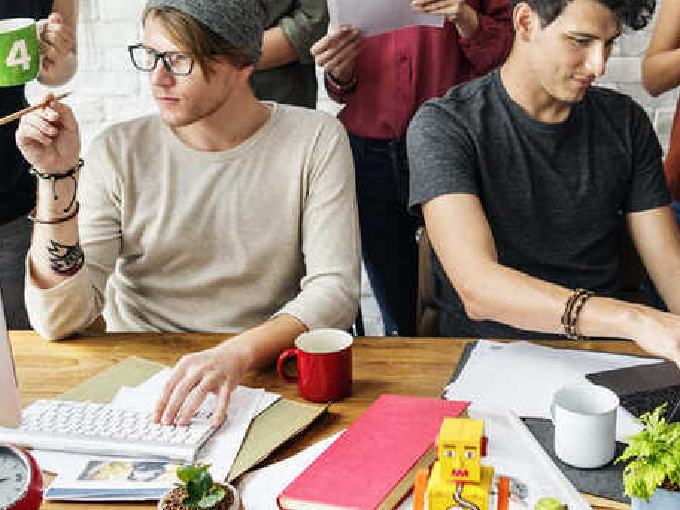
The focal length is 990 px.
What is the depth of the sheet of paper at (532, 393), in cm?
154.5
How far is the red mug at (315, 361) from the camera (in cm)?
148.0
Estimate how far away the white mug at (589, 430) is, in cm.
132.3
